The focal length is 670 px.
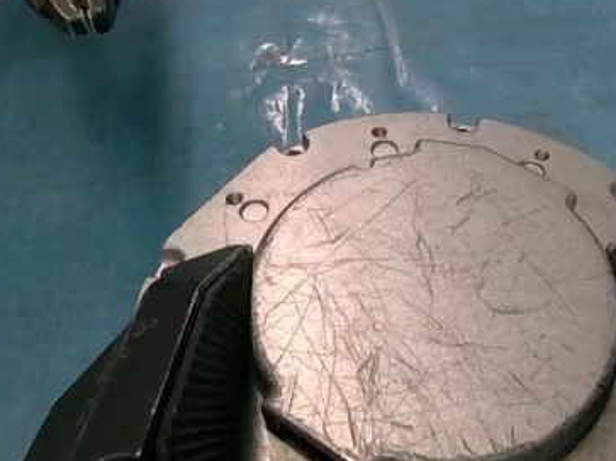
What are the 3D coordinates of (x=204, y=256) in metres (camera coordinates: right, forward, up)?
(-0.015, 0.098, -0.004)

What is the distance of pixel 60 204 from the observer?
0.603 ft

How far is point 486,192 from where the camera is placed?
0.105 meters

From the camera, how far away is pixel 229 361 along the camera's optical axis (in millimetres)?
88

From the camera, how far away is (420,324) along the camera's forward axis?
91mm

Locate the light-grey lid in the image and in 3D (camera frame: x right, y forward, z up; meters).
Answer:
[431,316], at (0.017, 0.091, -0.012)

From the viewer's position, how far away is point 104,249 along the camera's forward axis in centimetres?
17.2

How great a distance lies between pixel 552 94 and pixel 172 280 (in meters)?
0.139

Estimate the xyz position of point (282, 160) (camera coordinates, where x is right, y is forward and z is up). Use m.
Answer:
(-0.005, 0.121, 0.013)

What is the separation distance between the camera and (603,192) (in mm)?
111

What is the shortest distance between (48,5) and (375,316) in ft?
0.284

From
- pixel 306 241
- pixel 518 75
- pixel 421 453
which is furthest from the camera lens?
pixel 518 75

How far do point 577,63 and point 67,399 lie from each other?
0.175 meters

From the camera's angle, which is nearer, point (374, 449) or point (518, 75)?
point (374, 449)

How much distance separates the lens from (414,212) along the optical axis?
0.338ft

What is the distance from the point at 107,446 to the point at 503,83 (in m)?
0.162

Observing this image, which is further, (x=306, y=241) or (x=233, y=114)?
(x=233, y=114)

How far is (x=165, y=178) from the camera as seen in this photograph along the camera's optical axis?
0.184 metres
